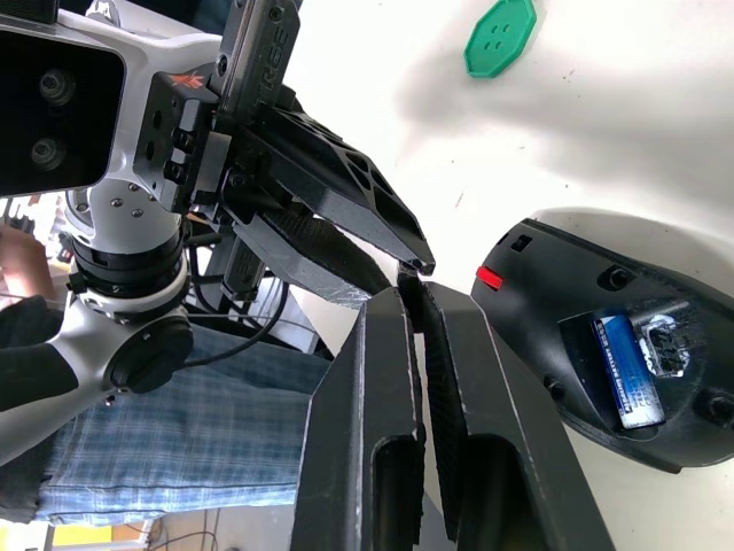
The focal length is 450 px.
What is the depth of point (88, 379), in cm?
29.1
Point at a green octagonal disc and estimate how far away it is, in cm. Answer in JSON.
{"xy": [501, 38], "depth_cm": 24.3}
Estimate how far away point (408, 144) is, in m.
0.299
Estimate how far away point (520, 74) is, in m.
0.233
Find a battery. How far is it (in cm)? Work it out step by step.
Location: (627, 370)
Opposite edges: (609, 316), (645, 426)
Apparent span = √((645 - 609)² + (426 - 316)²) = 116 px
Real span ≈ 3.4 cm
Distance from the camera = focal length · real span / apparent span = 450 · 3.4 / 116 = 13.2 cm
